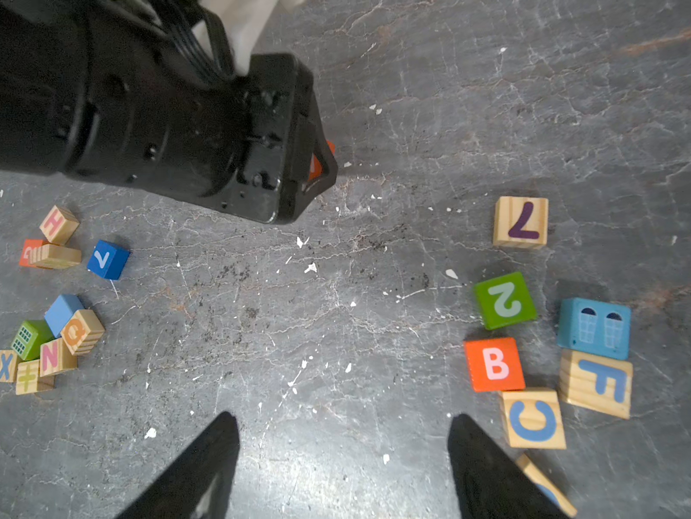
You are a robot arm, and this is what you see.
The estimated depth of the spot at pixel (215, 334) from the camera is 259 millimeters.
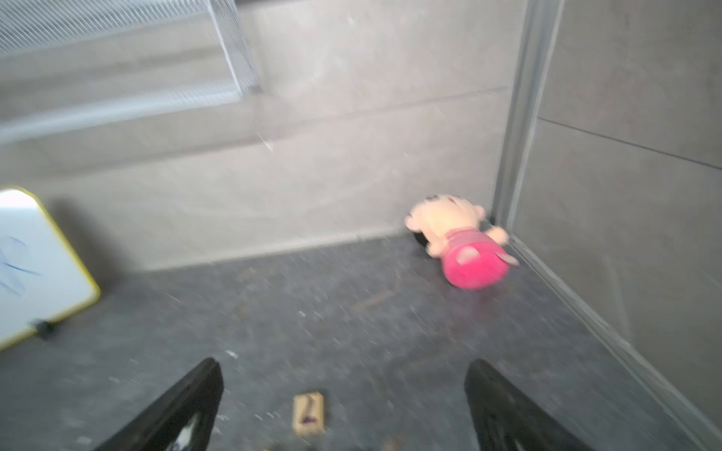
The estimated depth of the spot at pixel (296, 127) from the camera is 453 millimeters.
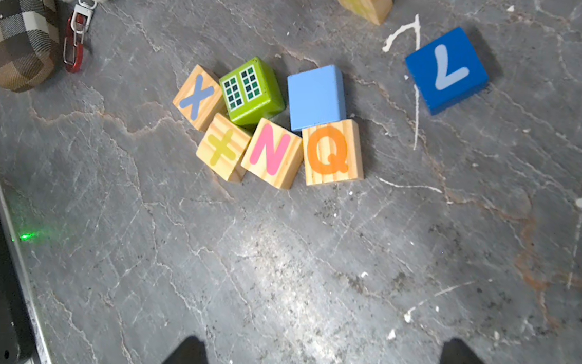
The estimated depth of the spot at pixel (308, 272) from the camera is 199 millimeters.
